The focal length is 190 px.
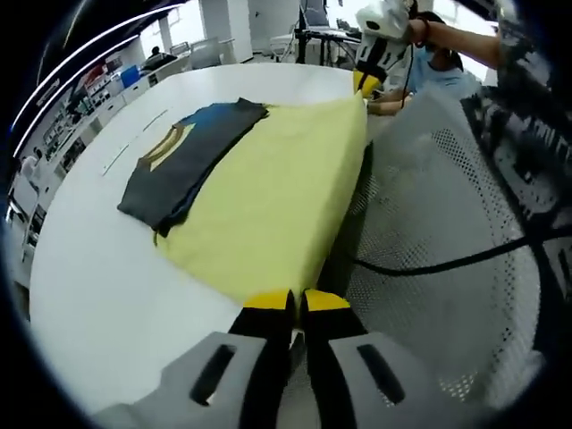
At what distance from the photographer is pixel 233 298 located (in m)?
0.161

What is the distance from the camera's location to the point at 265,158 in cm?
25.0

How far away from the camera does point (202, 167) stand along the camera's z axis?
0.853ft

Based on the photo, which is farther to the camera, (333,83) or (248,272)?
(333,83)

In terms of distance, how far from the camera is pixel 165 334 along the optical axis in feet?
0.456

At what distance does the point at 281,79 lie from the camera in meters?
0.474

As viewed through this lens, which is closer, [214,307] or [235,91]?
[214,307]

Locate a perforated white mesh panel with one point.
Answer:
(448, 250)

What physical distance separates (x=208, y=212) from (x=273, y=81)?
45.7cm

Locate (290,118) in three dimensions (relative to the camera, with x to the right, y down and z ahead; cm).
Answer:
(-0.6, -17.0, 32.0)

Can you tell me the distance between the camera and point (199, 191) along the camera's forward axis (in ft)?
0.775

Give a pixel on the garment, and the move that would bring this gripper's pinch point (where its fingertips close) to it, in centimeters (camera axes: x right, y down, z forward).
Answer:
[192, 161], offset (-16.3, -13.1, 14.6)

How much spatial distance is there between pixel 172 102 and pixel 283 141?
0.522 m

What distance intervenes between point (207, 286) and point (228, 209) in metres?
0.089

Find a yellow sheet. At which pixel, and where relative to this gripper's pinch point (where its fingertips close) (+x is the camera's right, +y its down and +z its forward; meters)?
(269, 206), offset (-0.022, -0.055, 0.065)

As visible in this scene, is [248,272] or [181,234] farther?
[181,234]

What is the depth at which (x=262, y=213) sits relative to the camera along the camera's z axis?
18.6 cm

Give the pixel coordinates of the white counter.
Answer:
(106, 267)

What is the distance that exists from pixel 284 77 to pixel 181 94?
377 millimetres

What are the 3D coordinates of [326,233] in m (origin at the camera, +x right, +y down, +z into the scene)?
(0.026, 0.018, 0.149)

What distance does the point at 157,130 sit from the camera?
1.193ft
